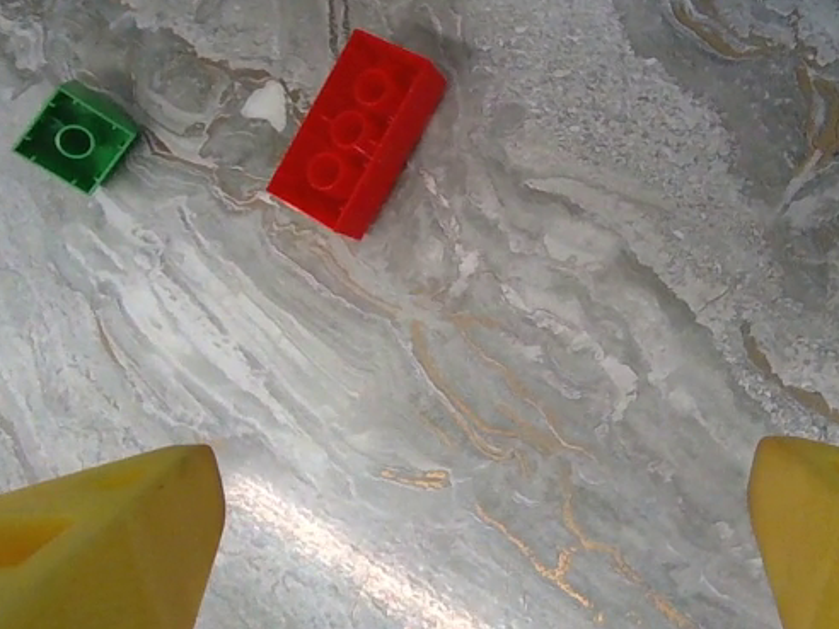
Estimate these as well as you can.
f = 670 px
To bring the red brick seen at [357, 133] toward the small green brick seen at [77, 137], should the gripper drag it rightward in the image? no
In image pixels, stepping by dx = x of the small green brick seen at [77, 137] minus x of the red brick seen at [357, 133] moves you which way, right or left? left
